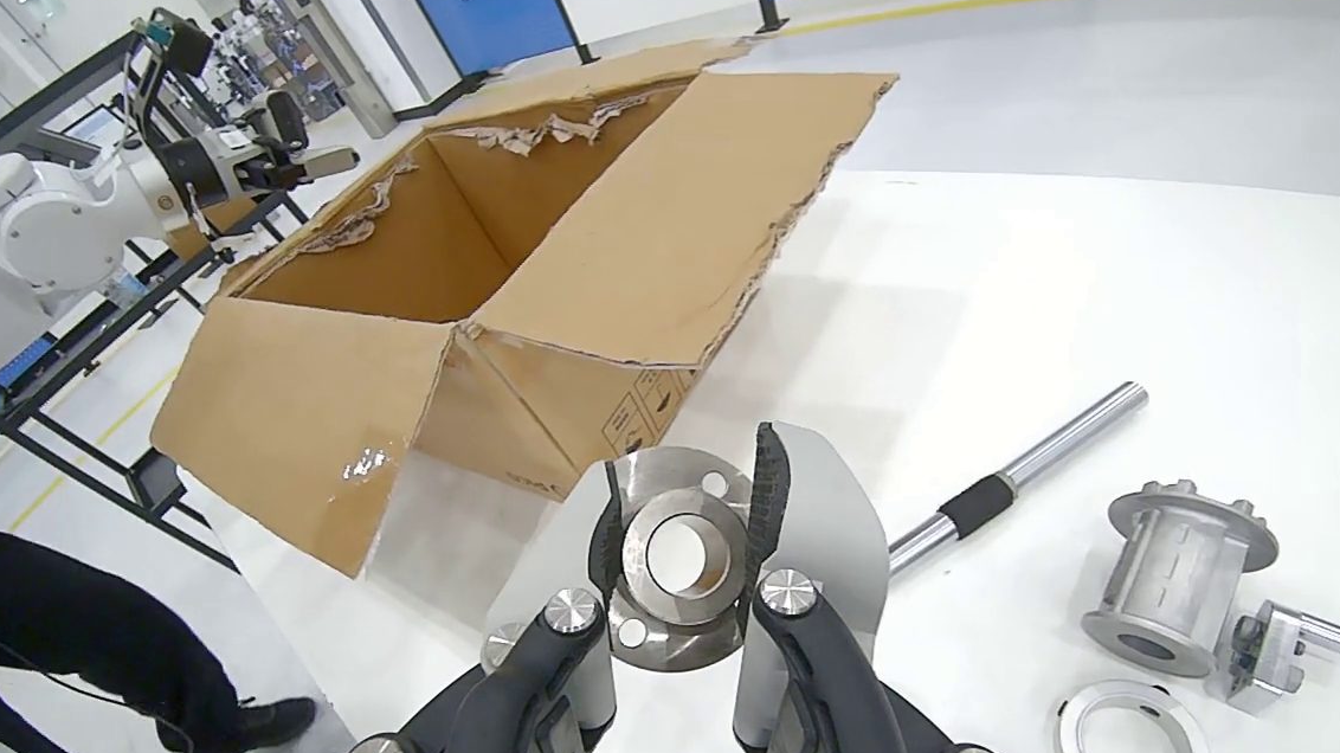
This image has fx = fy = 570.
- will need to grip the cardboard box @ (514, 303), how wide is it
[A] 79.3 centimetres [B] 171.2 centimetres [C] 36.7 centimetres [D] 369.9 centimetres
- C
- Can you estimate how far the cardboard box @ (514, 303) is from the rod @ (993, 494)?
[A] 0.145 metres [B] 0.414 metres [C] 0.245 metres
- C
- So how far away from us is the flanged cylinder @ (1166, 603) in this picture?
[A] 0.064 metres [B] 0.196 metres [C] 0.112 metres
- B
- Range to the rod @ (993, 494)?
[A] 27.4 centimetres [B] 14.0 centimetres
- A
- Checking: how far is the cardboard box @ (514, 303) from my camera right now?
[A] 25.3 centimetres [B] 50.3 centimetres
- A
